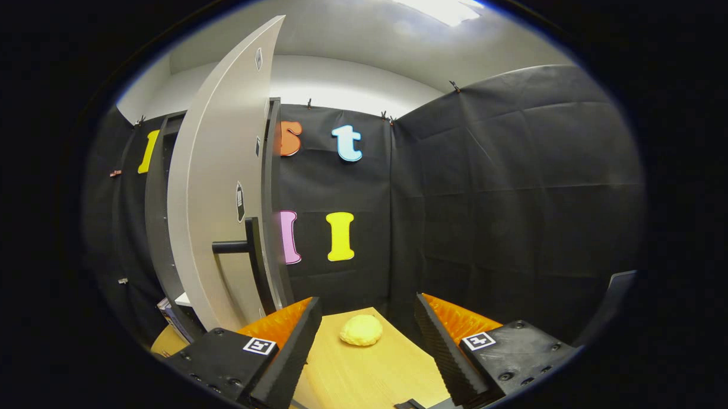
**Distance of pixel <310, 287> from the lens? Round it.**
That's 83 centimetres.

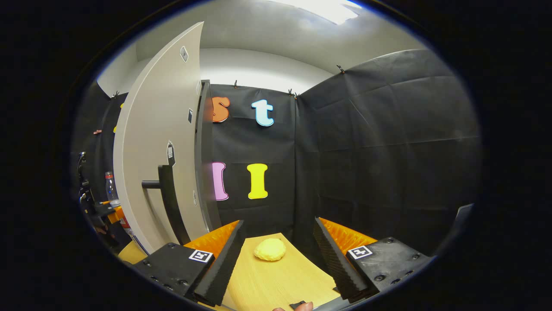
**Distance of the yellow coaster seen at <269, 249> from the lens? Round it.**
That's 49 centimetres.

